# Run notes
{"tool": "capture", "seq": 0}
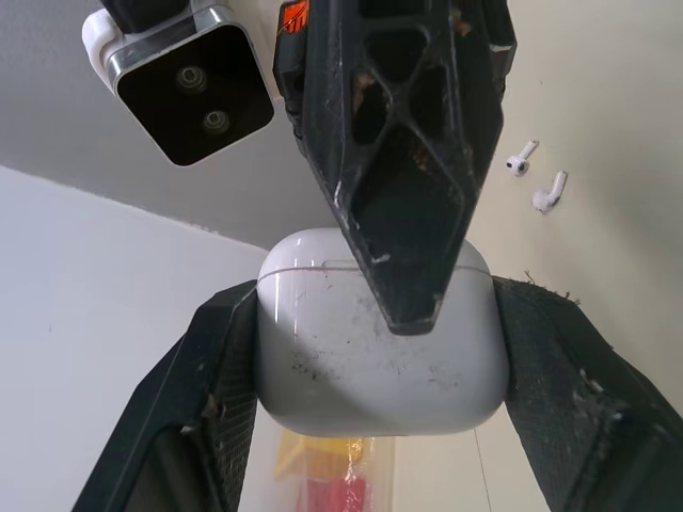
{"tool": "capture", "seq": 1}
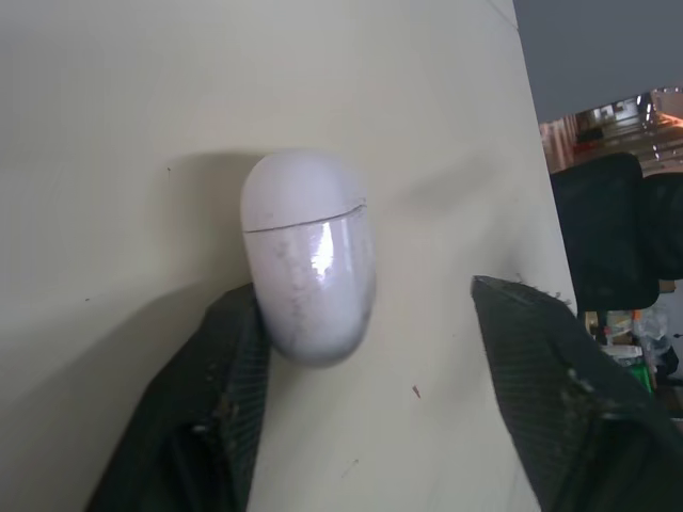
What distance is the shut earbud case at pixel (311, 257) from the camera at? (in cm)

Looks like 7.7 centimeters.

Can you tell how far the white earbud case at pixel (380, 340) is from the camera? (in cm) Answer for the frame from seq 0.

8.3 centimeters or so.

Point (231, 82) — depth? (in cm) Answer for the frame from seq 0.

The camera is 13.6 centimeters from point (231, 82).

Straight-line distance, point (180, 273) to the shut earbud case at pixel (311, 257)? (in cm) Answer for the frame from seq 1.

roughly 2.7 centimeters

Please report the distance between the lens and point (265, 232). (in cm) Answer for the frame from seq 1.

It's roughly 7.7 centimeters from the lens.

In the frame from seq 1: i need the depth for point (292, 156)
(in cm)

8.3 centimeters or so.

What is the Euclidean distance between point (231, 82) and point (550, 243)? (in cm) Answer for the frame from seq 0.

I'd say 24.5 centimeters.

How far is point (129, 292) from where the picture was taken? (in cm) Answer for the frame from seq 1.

The camera is 7.6 centimeters from point (129, 292).

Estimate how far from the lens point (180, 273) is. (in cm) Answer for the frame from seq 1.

Close to 8.2 centimeters.

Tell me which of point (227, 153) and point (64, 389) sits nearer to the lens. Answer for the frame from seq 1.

The nearer one is point (64, 389).

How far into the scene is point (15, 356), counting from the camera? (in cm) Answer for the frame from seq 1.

The depth is 6.3 centimeters.

